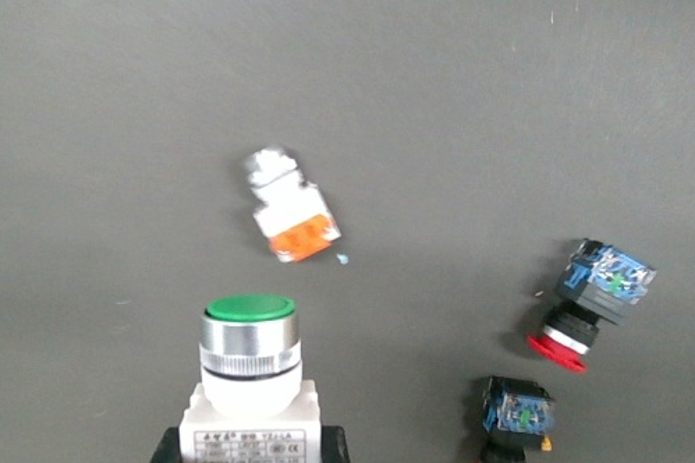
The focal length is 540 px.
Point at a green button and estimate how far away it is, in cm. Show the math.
Position in the image: (247, 306)
Opposite edges: (208, 308), (294, 308)
Apparent size = 294 − 208 = 86 px
Physical size ≈ 2.4 cm
Depth = focal length × physical size ÷ apparent size = 540 × 2.4 ÷ 86 = 15.1 cm
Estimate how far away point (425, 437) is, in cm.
38.1
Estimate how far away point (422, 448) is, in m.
0.383
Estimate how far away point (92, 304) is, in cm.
35.2
